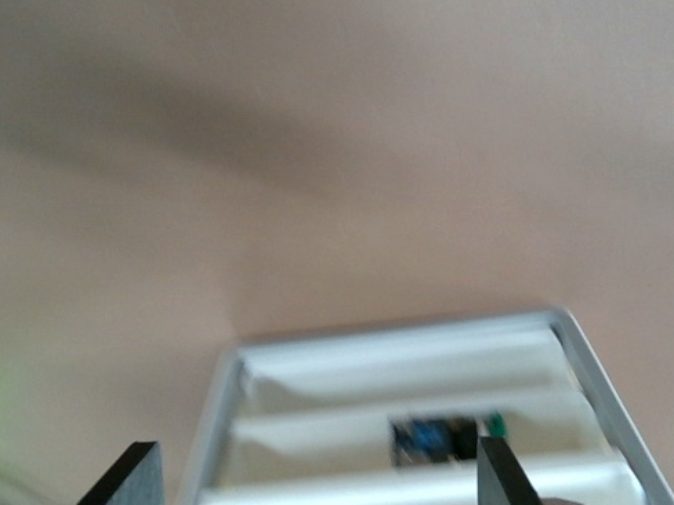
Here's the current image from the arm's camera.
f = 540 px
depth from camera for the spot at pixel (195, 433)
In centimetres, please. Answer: Looks like 53.2 cm.
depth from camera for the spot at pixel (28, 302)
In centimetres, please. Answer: Looks like 45.0 cm.
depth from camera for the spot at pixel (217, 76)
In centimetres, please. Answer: Looks like 34.2 cm.
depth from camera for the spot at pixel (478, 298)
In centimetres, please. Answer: Looks like 42.6 cm.
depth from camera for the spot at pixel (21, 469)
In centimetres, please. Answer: Looks like 57.7 cm.
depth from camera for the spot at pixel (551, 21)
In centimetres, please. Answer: Looks like 31.3 cm.
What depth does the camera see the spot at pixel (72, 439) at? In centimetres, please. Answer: The depth is 54.5 cm.
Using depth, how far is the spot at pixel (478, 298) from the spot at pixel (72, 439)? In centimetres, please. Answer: About 42.5 cm, straight-line.
